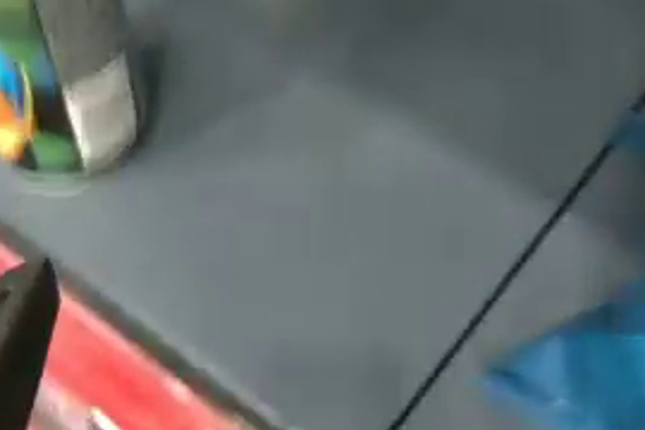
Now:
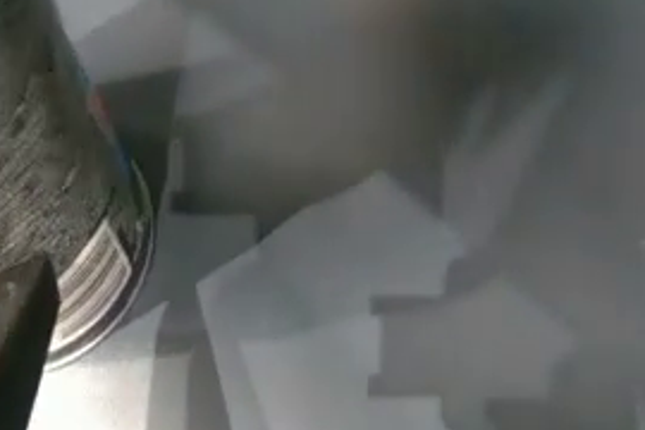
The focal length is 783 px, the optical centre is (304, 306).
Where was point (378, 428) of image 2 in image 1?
[276, 161]
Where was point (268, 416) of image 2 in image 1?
[207, 158]
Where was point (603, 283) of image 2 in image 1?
[416, 85]
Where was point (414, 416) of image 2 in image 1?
[298, 155]
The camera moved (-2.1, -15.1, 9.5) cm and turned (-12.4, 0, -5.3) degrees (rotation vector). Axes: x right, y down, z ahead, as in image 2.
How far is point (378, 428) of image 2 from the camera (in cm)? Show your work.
In image 1: (276, 161)
Lens distortion: small
Without the rotation = (276, 161) rotated by (12.4, 0, 5.3) degrees = (297, -27)
Parallax in y = -27 - 428 = -455 px
Pixels from centre = -27 - 306 = -333 px
Depth = (focal length × move down - pixels from centre × move ahead) / parallax = (783 × (-15.1) - (-333) × 9.5) / (-455) = (-11823.3 - (-3163.5)) / (-455) = -8659.8 / (-455) = 19.0 cm
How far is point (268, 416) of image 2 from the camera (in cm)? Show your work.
In image 1: (207, 158)
Lens distortion: small
Without the rotation = (207, 158) rotated by (12.4, 0, 5.3) degrees = (224, -37)
Parallax in y = -37 - 416 = -453 px
Pixels from centre = -37 - 306 = -343 px
Depth = (focal length × move down - pixels from centre × move ahead) / parallax = (783 × (-15.1) - (-343) × 9.5) / (-453) = (-11823.3 - (-3258.5)) / (-453) = -8564.8 / (-453) = 18.9 cm
